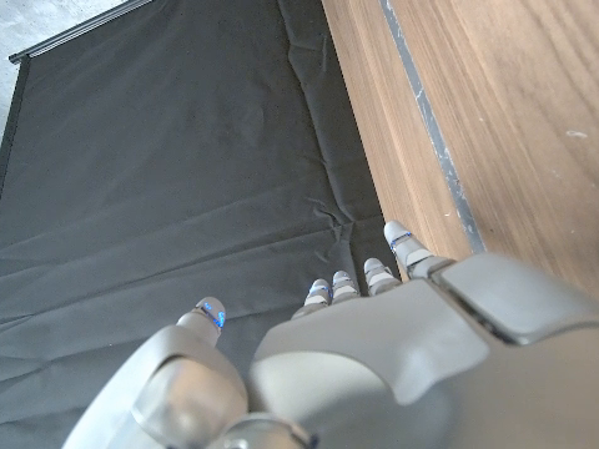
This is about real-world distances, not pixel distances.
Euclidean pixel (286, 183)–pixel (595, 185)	42.7cm.
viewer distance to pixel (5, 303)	54.8cm.
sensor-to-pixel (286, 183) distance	51.2cm.
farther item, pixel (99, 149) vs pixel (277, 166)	Pixel (99, 149).
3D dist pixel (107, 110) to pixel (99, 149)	11.0cm.
